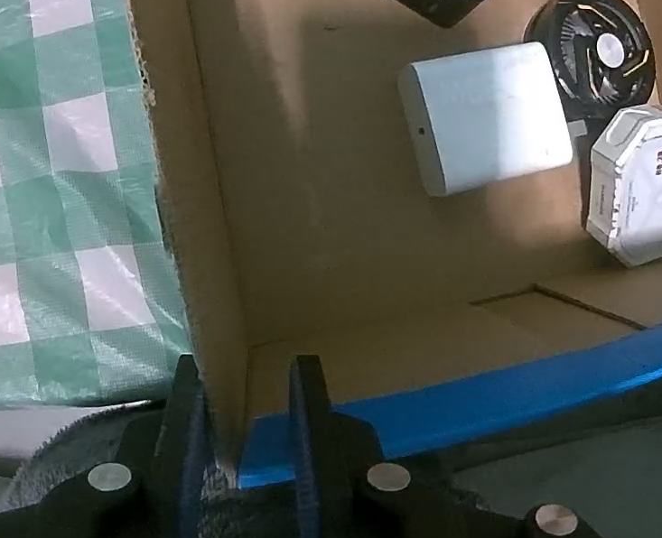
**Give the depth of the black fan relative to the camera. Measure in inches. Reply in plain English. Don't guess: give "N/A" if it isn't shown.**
Roughly 7.8 inches from the viewpoint.

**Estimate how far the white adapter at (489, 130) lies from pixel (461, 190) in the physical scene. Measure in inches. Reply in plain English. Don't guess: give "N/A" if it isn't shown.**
It comes to 1.0 inches.

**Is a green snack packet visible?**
no

